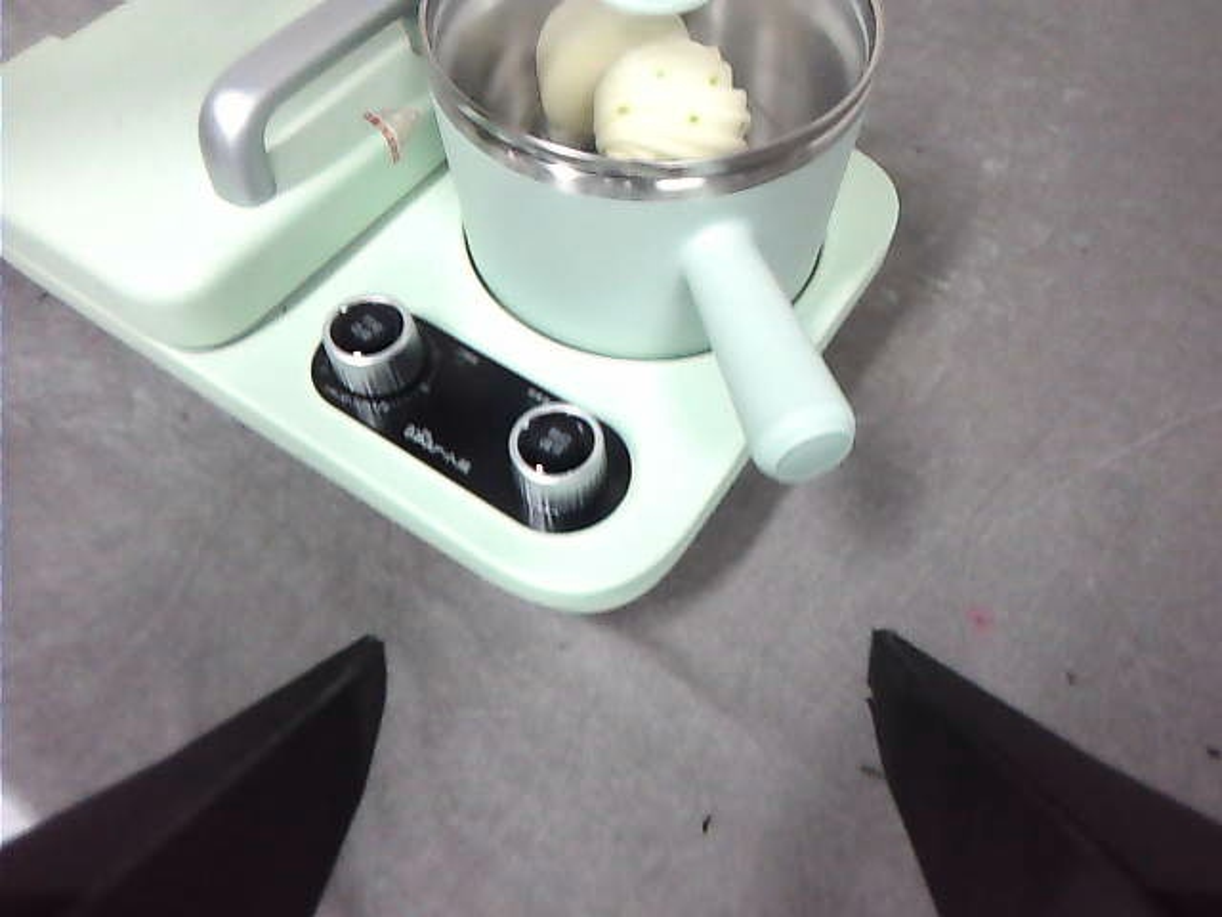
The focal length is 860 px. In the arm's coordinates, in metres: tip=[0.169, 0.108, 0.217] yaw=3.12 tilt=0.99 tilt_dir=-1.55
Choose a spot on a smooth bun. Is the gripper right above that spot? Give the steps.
Smooth bun: pixel (566, 60)
Going straight down, the gripper lands at: (650, 894)
Error right in the picture ≈ -0.029 m
Error up in the picture ≈ 0.264 m
Picture right, in the arm's axes = (cos(yaw), sin(yaw)) = (cos(3.12), sin(3.12)) = (-1.000, 0.022)
Picture up, in the arm's axes = (-sin(yaw), cos(yaw)) = (-0.022, -1.000)
Move = error right · picture right + error up · picture up = -0.029 · (-1.000, 0.022) + 0.264 · (-0.022, -1.000) = (0.023, -0.265) m
Target = tip + move = (0.169, 0.108) + (0.023, -0.265) = (0.192, -0.157) m
Length of the move = √(0.023² + (-0.265)²) = 0.266 m
Lined up (within 0.02 m)? 0.266 ≥ 0.02, so no
